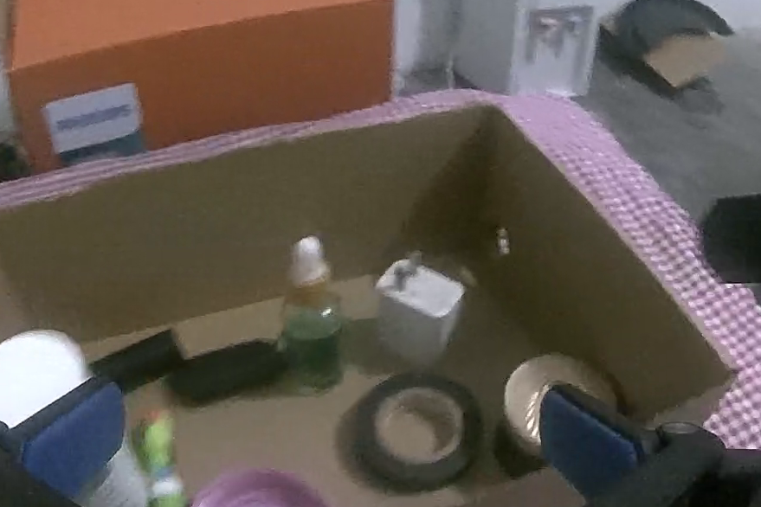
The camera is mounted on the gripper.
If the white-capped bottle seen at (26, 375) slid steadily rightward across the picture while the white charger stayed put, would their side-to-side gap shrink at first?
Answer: yes
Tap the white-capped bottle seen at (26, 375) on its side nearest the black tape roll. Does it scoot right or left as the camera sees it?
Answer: left
